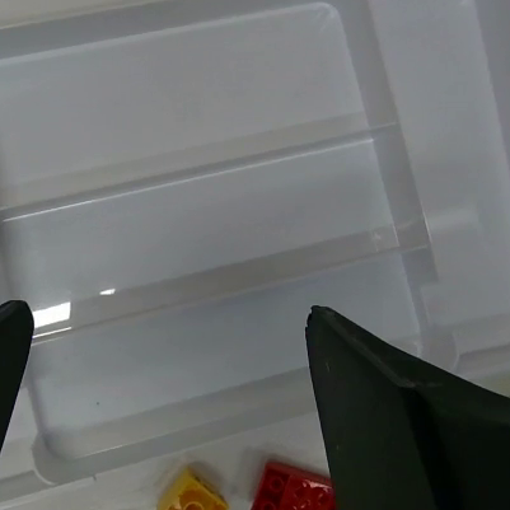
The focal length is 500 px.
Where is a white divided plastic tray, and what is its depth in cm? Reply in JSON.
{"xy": [185, 172], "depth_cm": 32.6}
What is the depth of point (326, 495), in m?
0.314
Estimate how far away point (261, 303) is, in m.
0.331
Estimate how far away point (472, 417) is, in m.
0.066
